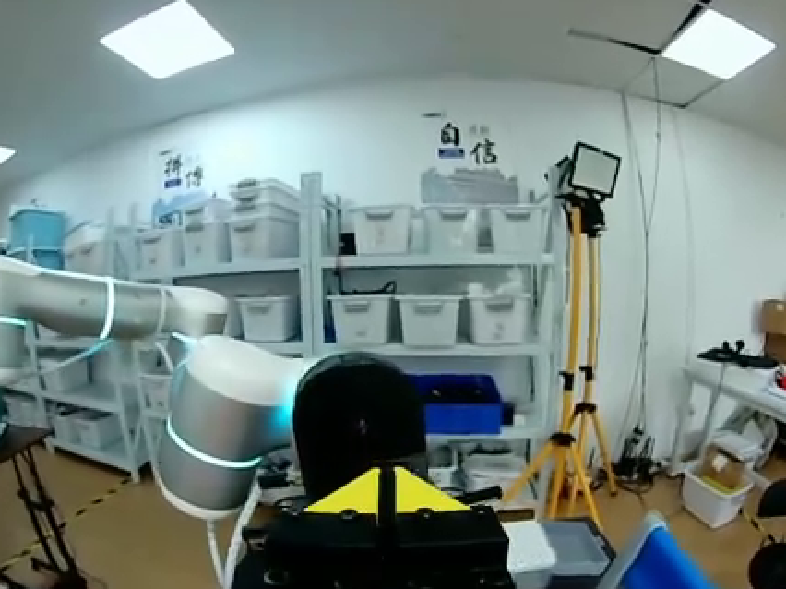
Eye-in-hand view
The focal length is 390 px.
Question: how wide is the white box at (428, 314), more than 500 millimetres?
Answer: no

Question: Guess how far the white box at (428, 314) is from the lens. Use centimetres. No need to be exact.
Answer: About 172 centimetres.

